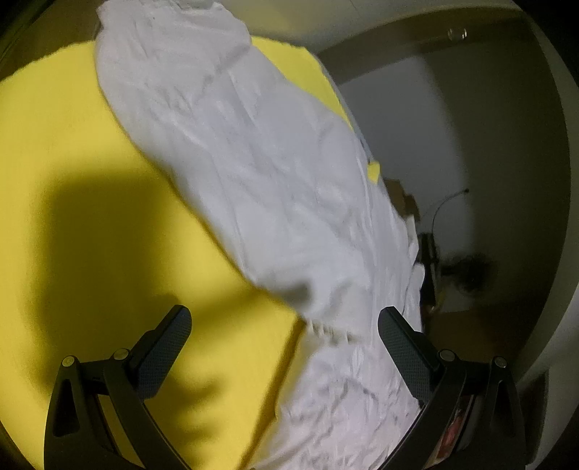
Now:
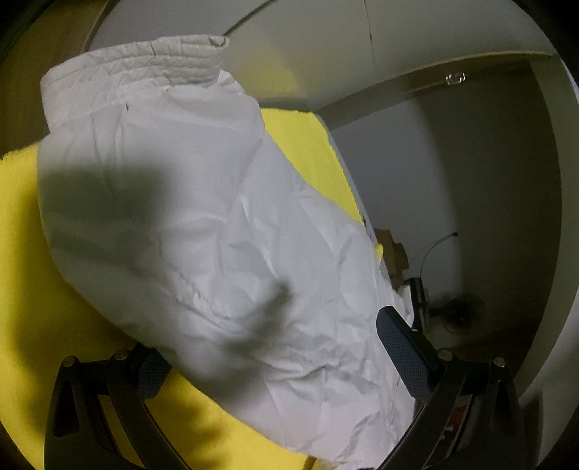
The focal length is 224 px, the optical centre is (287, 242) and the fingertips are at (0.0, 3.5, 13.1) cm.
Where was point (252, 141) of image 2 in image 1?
[237, 42]
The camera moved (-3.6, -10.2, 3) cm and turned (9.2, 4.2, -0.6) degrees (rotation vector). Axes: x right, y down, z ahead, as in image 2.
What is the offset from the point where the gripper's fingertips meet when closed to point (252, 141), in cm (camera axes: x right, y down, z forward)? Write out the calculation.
In image 1: (237, 42)
Lens distortion: too large to triangulate
Depth ≈ 14.1 cm
Right of the camera ≈ -2.4 cm
Down from the camera ≈ -7.0 cm
Offset = (right, down, depth) - fingertips = (-2.4, -7.0, 14.1) - (0.0, 3.5, 13.1) = (-2.4, -10.5, 1.0) cm
Between the fingers? no
